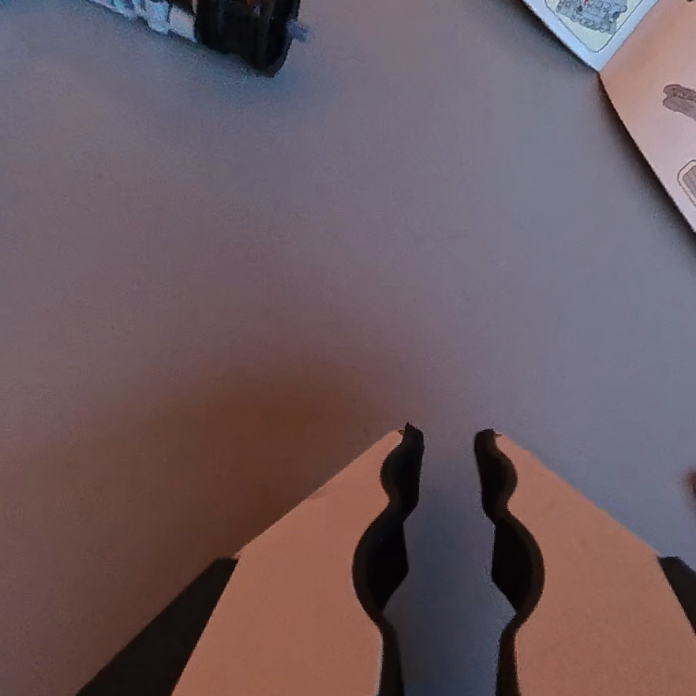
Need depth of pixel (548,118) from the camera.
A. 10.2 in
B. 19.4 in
A
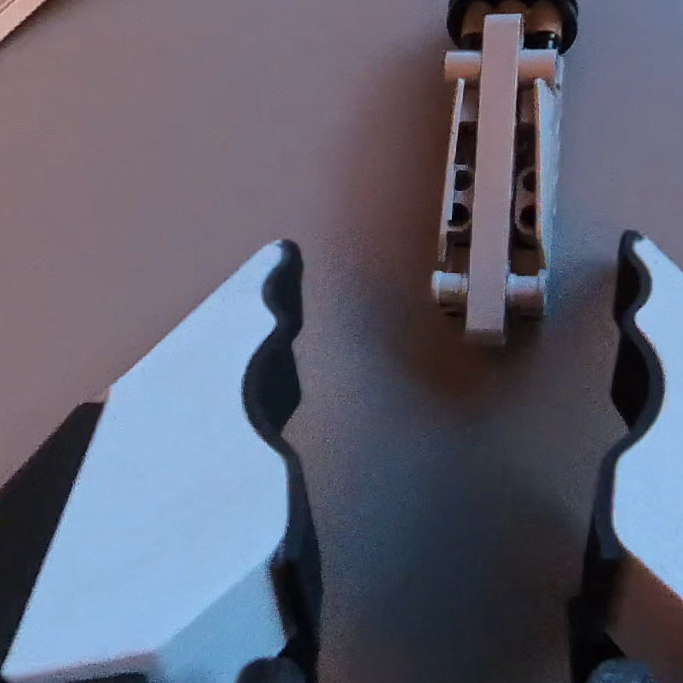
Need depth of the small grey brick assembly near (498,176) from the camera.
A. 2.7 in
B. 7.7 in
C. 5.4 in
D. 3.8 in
C
